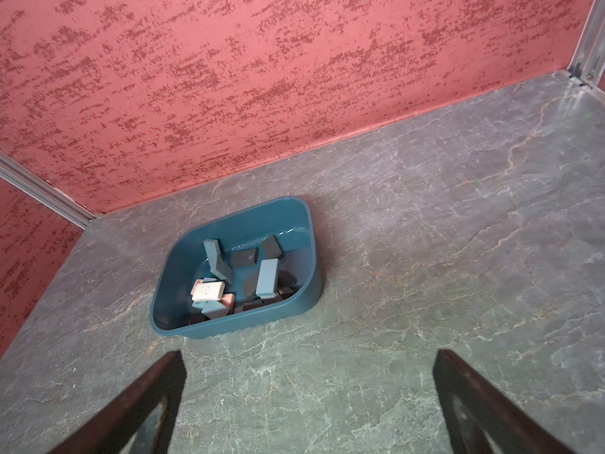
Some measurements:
Along the camera's viewing axis, point (32,336) is 52.9 centimetres out.
Of point (556,296) and point (226,80), nearest the camera position is point (556,296).
Along the optical axis, point (27,412) is offset behind point (485,325) by 15.9 centimetres.
Seen from the camera, the box @ (244,319) lies at a depth of 30.6 centimetres.
The distance from the camera to point (140,151) is 59.7 centimetres.
